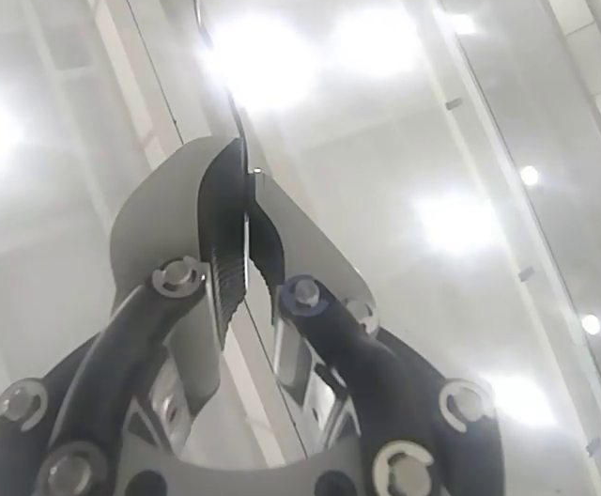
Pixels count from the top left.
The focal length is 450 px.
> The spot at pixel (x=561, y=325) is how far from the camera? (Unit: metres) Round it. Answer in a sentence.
I'd estimate 4.4 m.
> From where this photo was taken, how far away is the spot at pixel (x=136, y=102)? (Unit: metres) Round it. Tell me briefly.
Somewhere near 4.7 m.
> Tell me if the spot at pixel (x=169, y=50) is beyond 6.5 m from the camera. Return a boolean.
false
